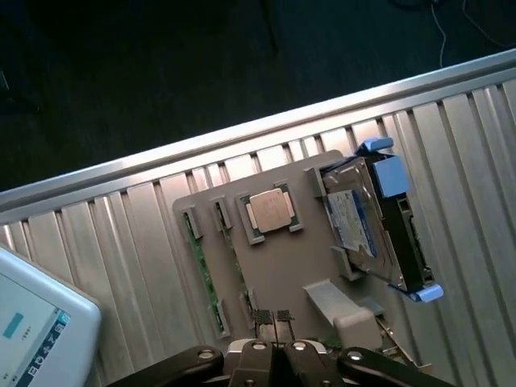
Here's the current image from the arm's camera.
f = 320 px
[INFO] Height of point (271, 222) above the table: 0.9 inches.
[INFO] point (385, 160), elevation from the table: 6.4 inches.
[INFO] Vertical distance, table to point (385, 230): 6.2 inches.
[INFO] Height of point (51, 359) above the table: 1.4 inches.
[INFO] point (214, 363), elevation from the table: 11.0 inches.
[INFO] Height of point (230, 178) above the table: 0.0 inches.
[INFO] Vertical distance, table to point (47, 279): 1.5 inches.
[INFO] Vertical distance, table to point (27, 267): 1.5 inches.
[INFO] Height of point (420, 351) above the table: 0.0 inches.
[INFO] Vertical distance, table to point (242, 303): 1.1 inches.
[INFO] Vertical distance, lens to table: 14.9 inches.
